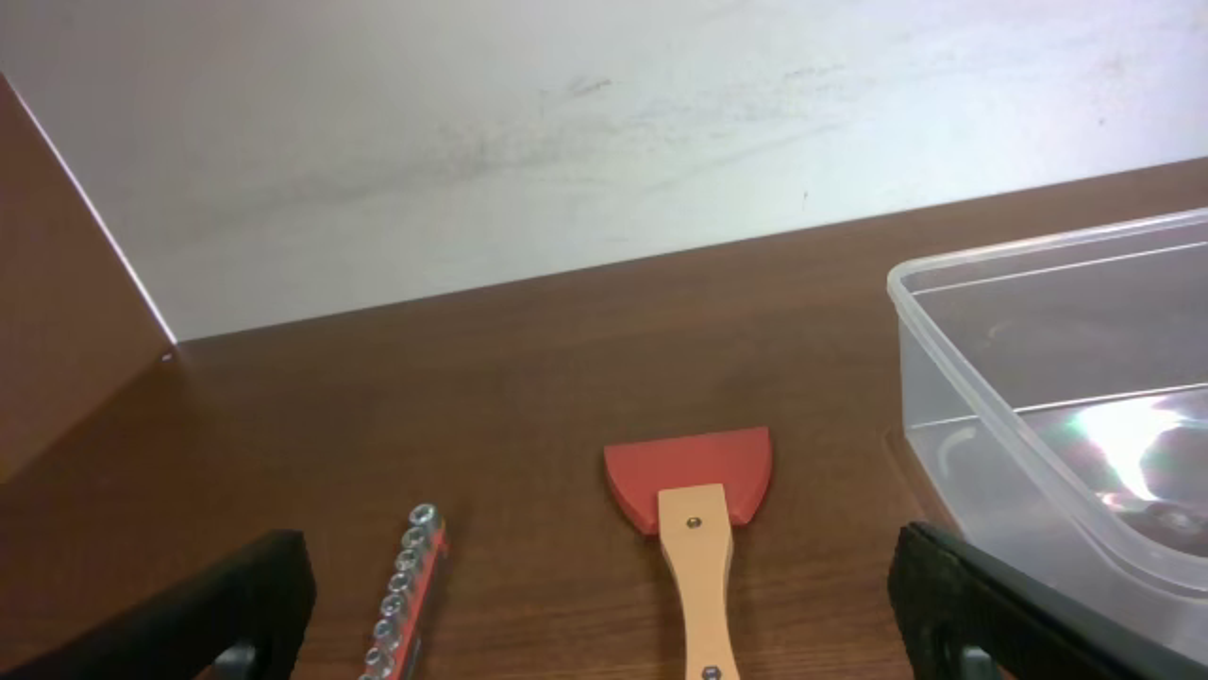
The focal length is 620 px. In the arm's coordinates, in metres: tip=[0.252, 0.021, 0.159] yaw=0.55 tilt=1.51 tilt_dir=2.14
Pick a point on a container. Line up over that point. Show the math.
Container: pixel (1054, 329)
Spot straight below the gripper: below the image
Gap right in the image ~ 0.208 m
Gap up in the image ~ 0.205 m
Image right, in the arm's axes = (cos(yaw), sin(yaw)) = (cos(0.55), sin(0.55)) = (0.853, 0.523)
Image up, in the arm's axes = (-sin(yaw), cos(yaw)) = (-0.523, 0.853)
Move = gap right * image right + gap up * image up = 0.208 * (0.853, 0.523) + 0.205 * (-0.523, 0.853) = (0.070, 0.284) m
New position = tip + move = (0.252, 0.021) + (0.070, 0.284) = (0.322, 0.305) m
Length of the move = sqrt(0.070**2 + 0.284**2) = 0.292 m
Lined up before the move (within 0.02 m)? 0.292 >= 0.02, so no
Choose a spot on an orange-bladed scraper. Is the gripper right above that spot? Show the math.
Orange-bladed scraper: pixel (689, 480)
Spot straight below the gripper: below the image
Gap right in the image ~ 0.014 m
Gap up in the image ~ 0.184 m
Image right, in the arm's axes = (cos(yaw), sin(yaw)) = (cos(0.55), sin(0.55)) = (0.853, 0.523)
Image up, in the arm's axes = (-sin(yaw), cos(yaw)) = (-0.523, 0.853)
Move = gap right * image right + gap up * image up = 0.014 * (0.853, 0.523) + 0.184 * (-0.523, 0.853) = (-0.084, 0.164) m
New position = tip + move = (0.252, 0.021) + (-0.084, 0.164) = (0.168, 0.185) m
Length of the move = sqrt((-0.084)**2 + 0.164**2) = 0.184 m
Lined up (within 0.02 m)? 0.184 >= 0.02, so no
